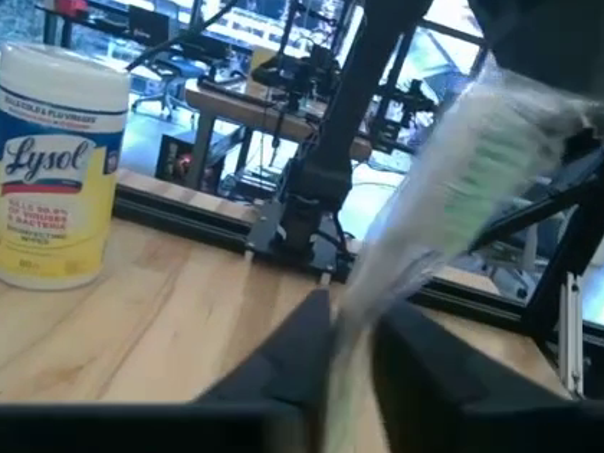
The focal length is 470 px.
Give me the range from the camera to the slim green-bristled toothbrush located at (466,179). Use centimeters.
7.7cm
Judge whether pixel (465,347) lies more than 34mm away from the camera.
yes
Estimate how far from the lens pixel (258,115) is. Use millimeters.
1814mm
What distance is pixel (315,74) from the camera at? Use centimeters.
182.4cm
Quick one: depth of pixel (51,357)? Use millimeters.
372mm
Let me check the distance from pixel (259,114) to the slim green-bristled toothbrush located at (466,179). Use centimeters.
179.6cm
